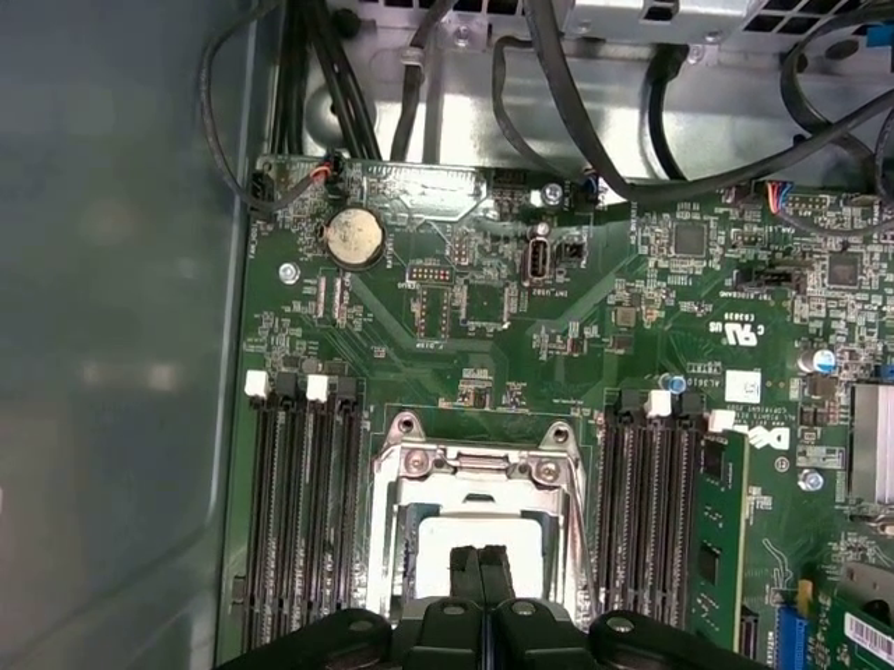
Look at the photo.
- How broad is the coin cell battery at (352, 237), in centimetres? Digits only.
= 2.2
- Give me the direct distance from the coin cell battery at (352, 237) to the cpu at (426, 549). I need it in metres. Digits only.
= 0.112
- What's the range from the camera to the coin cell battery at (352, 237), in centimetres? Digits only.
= 19.7
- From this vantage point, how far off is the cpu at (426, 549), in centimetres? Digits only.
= 19.0
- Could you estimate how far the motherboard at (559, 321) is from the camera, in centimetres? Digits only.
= 20.3
